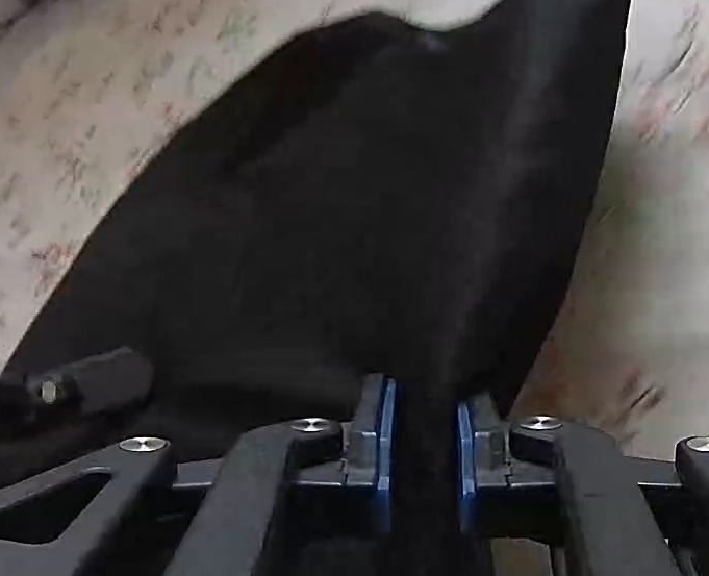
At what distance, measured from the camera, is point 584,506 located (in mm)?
77

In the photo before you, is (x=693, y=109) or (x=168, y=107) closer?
(x=693, y=109)

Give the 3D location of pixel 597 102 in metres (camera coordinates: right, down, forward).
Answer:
(0.055, -0.042, 0.168)

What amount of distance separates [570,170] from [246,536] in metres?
0.12

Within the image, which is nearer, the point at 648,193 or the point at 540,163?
the point at 540,163

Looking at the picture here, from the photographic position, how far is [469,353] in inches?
5.63

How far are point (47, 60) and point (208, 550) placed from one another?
0.73 metres

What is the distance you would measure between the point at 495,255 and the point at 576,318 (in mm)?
52

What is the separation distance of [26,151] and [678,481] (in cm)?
58.2

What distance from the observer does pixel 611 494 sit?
0.260ft

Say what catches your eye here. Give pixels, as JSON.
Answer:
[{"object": "pants", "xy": [361, 213]}]

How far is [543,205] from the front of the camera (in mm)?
157

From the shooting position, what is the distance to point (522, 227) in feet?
0.51

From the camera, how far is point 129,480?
0.09 metres

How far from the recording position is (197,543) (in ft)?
0.24

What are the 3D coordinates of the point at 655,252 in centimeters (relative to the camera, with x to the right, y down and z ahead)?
(7.6, -0.8, 18.6)

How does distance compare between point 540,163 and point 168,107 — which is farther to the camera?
point 168,107

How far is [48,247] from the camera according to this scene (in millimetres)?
439
